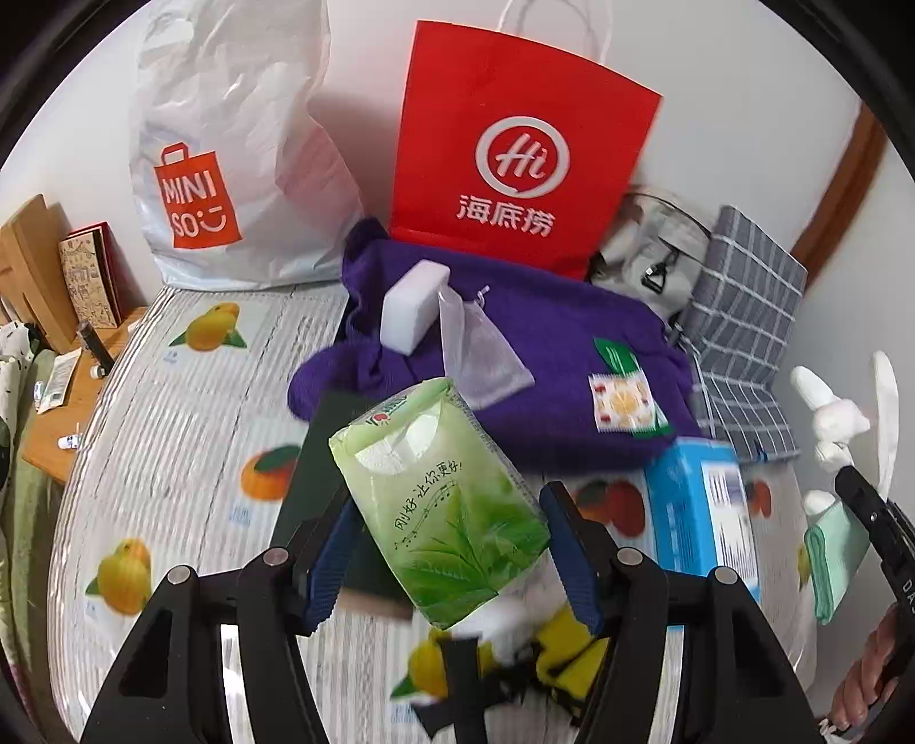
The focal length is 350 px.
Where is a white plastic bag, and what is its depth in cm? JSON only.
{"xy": [484, 368], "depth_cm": 30.1}
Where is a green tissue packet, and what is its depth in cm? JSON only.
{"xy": [452, 518], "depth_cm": 10.2}
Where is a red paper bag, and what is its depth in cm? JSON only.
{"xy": [519, 146], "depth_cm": 25.1}
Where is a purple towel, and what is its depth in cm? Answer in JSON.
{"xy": [551, 319], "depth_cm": 36.7}
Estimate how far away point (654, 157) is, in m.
0.333
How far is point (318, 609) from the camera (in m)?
0.069
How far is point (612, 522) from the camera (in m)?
0.256
